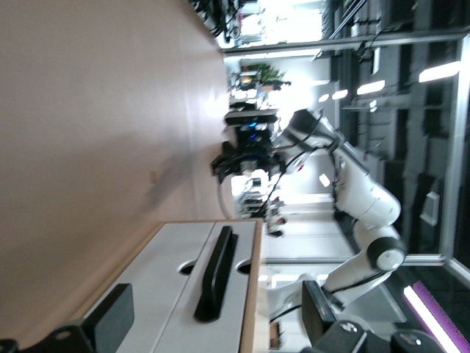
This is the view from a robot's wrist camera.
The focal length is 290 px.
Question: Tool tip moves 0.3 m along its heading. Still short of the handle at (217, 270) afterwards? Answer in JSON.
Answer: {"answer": false}

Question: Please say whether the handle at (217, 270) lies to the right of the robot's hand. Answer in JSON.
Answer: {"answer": false}

